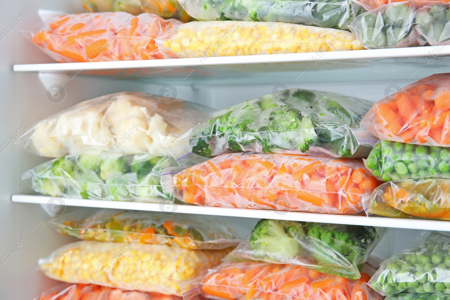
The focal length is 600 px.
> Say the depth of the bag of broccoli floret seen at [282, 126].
632 mm
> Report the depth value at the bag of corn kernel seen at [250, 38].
637 mm
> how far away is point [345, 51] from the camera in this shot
582 mm
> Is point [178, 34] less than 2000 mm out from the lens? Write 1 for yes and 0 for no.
1
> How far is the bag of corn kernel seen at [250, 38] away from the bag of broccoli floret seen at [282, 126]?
100 mm
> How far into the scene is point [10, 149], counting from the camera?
724 mm
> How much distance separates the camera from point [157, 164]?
703 mm
